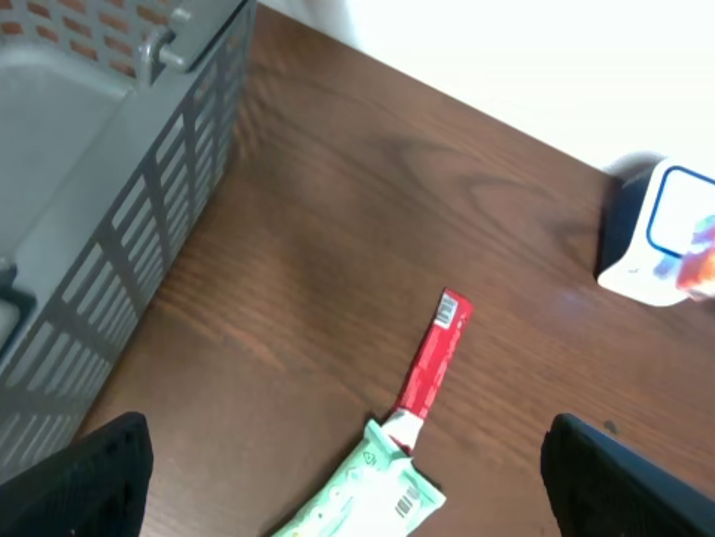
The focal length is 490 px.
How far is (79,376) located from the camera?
25.8 centimetres

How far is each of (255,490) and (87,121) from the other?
34.5cm

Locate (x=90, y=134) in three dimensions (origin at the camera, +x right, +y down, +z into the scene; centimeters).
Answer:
(-23.5, -11.7, 41.5)

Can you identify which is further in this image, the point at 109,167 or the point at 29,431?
the point at 29,431

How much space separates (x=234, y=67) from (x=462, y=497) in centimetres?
37.2

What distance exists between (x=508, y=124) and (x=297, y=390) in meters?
0.379

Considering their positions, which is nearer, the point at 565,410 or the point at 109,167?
the point at 109,167

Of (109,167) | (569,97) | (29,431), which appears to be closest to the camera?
(109,167)

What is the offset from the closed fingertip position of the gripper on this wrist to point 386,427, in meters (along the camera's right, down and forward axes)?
(0.028, 0.098, 0.307)

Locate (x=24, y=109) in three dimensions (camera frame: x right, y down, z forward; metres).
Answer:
(-0.290, -0.138, 0.408)

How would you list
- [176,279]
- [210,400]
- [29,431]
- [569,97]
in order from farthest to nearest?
[569,97] → [176,279] → [210,400] → [29,431]

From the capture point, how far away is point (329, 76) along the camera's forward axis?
52.2cm

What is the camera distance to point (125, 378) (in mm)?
379

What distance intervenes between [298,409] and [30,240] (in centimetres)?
29.9

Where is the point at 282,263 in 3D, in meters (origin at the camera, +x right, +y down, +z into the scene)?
(-0.069, -0.005, 0.440)

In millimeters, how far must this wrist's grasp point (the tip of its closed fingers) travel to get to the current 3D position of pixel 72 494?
46

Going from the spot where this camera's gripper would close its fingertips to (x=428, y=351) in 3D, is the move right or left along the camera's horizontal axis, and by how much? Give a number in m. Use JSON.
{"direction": "right", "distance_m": 0.067}

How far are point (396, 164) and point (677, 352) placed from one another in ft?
1.144

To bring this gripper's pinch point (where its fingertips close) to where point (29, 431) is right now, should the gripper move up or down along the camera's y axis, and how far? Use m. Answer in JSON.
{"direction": "down", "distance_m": 0.043}

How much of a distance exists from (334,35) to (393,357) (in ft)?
1.186

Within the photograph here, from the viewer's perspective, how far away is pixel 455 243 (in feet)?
1.601

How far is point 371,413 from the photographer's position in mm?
414

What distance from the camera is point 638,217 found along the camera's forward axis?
467 mm

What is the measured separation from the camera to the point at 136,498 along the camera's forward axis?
94mm

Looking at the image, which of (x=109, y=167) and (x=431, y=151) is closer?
(x=109, y=167)

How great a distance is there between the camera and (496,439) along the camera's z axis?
432mm

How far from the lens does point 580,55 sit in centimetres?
45.7
